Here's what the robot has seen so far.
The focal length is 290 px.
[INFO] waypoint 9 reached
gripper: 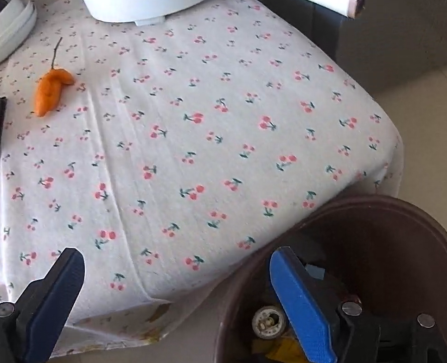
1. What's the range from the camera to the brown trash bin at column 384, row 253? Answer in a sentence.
The distance between the lens and the brown trash bin at column 384, row 253 is 29.2 centimetres.
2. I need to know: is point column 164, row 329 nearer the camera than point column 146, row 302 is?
No.
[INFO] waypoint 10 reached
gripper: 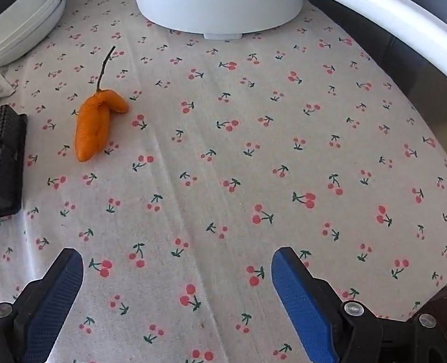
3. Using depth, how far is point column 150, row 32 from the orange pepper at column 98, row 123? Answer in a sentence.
The distance separating point column 150, row 32 and the orange pepper at column 98, row 123 is roughly 15.7 centimetres.
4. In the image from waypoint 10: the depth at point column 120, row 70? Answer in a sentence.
Point column 120, row 70 appears at a camera distance of 26.8 centimetres.
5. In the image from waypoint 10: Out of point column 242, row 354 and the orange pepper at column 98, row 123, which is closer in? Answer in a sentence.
Weighing point column 242, row 354 against the orange pepper at column 98, row 123 for camera distance, the nearer is point column 242, row 354.
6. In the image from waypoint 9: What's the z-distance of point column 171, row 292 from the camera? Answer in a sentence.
Point column 171, row 292 has a depth from the camera of 20.1 centimetres.
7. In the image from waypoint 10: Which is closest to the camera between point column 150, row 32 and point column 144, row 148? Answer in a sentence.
Checking point column 150, row 32 against point column 144, row 148, the one with less depth is point column 144, row 148.
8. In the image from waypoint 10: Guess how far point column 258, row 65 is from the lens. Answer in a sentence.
In camera coordinates, point column 258, row 65 has a depth of 26.6 centimetres.
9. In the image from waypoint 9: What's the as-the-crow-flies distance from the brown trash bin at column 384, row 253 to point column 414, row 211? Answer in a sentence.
The straight-line distance between the brown trash bin at column 384, row 253 and point column 414, row 211 is 8.8 centimetres.
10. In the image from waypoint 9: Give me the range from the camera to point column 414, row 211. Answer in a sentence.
The camera is separated from point column 414, row 211 by 22.4 centimetres.
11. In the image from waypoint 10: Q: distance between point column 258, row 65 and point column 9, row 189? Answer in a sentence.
The 3D distance between point column 258, row 65 and point column 9, row 189 comes to 25.8 centimetres.
